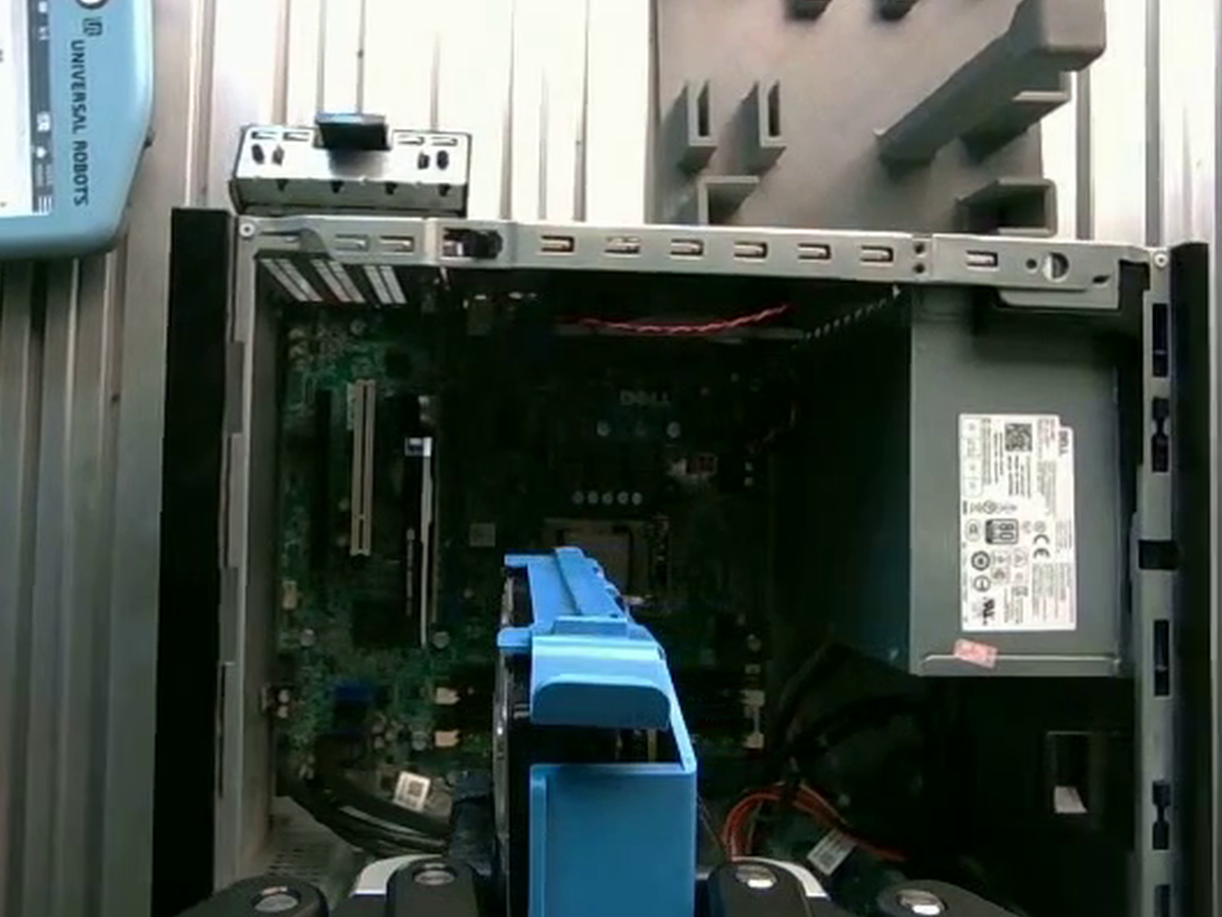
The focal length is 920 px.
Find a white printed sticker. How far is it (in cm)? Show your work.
Pixel: (1019, 566)
Edges: (1018, 415), (1018, 631)
Size in the image = 631 - 415 = 216 px
Physical size ≈ 7.7 cm
Distance = focal length * physical size / size in the image = 920 * 7.7 / 216 = 32.8 cm
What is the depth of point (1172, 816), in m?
0.314
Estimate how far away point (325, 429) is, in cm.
45.2
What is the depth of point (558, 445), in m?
0.458
